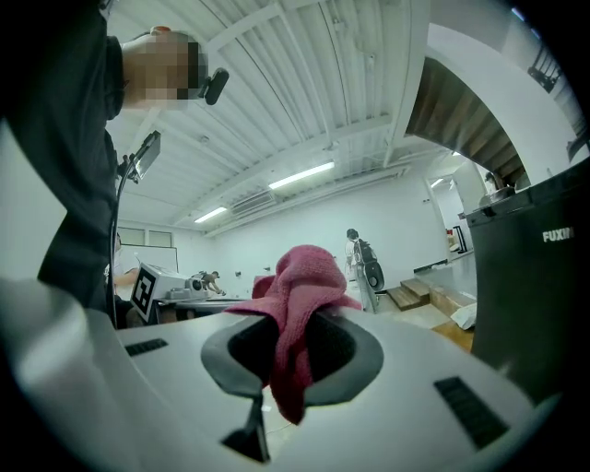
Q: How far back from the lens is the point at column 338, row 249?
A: 3.24 m
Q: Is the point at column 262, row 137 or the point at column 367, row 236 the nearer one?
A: the point at column 262, row 137
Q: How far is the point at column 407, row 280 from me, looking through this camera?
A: 2.48 m
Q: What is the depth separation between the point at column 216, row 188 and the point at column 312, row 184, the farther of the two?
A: 0.73 m
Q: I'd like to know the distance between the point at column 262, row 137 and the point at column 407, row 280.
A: 3.95 m
